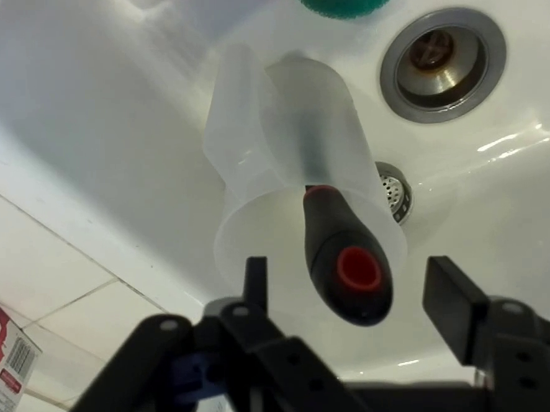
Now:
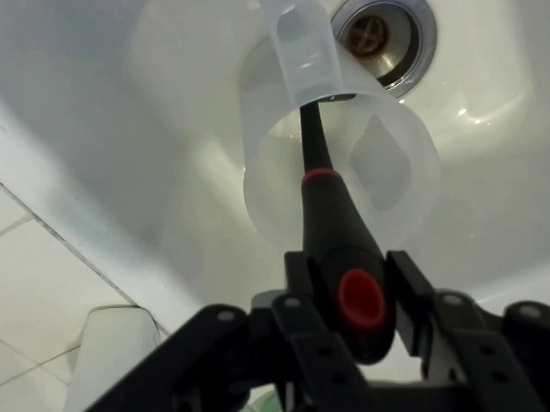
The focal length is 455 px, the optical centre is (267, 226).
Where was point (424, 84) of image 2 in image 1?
[490, 101]
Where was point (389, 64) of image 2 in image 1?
[450, 81]
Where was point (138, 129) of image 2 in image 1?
[203, 169]
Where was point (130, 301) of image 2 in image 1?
hidden
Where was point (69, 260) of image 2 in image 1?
[150, 307]
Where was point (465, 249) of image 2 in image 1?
[524, 284]
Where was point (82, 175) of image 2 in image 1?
[155, 242]
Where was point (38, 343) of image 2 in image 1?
hidden
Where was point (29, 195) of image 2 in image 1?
[114, 264]
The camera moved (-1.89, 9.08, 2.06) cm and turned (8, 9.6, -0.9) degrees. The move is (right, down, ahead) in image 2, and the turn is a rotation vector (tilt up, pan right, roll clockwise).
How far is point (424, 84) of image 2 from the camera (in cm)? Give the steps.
Same point in image 1: (490, 101)
Lens distortion: small
With the camera's turn undone = (490, 101) rotated by (-8, -9.6, 0.9) degrees = (399, 176)
Disparity in y = 176 - 84 = 92 px
Pixels from centre = 176 - 226 = -50 px
Depth = (focal length * move down - pixels from centre * move ahead) / disparity = (455 * 9.08 - (-50) * 2.06) / 92 = (4131.4 - (-103)) / 92 = 4234.4 / 92 = 46.0 cm
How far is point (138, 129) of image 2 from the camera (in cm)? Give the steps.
Same point in image 1: (203, 169)
Lens distortion: small
With the camera's turn undone = (203, 169) rotated by (-8, -9.6, 0.9) degrees = (124, 230)
Disparity in y = 230 - 129 = 101 px
Pixels from centre = 230 - 226 = 4 px
Depth = (focal length * move down - pixels from centre * move ahead) / disparity = (455 * 9.08 - 4 * 2.06) / 101 = (4131.4 - 8.24) / 101 = 4123.16 / 101 = 40.8 cm
